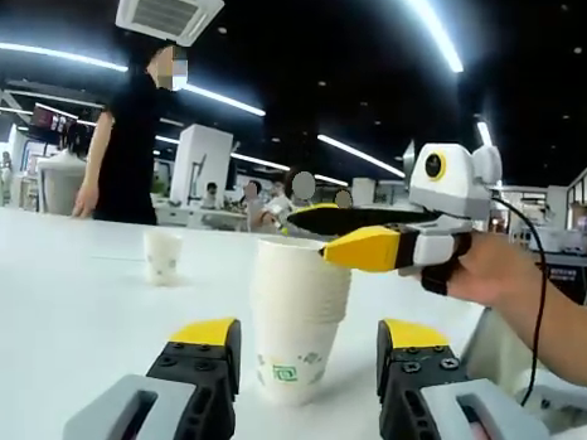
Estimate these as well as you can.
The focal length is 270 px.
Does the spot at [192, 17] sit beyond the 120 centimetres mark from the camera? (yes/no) yes
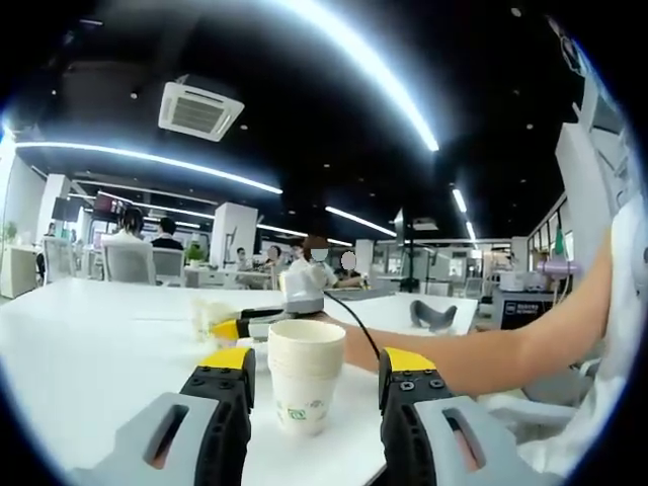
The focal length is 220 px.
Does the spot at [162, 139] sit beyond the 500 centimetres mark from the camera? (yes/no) no
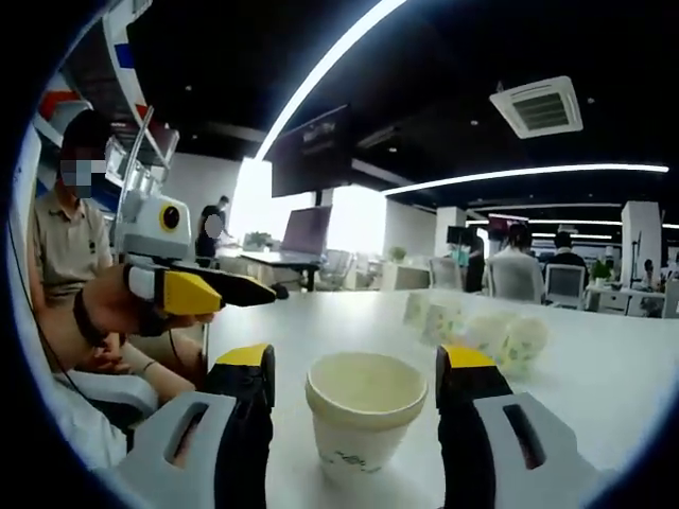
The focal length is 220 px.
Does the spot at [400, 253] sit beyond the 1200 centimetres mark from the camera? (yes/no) no
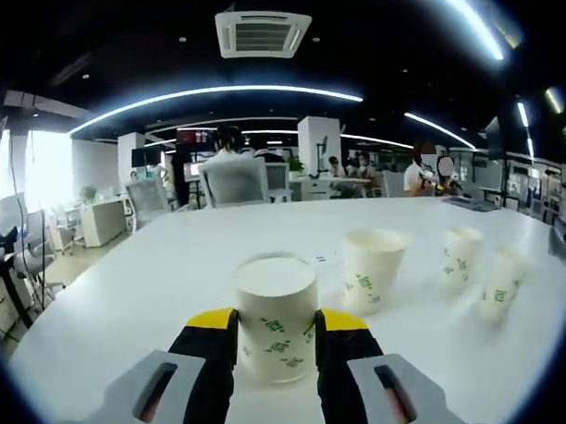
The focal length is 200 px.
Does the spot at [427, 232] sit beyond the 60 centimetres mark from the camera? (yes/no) no
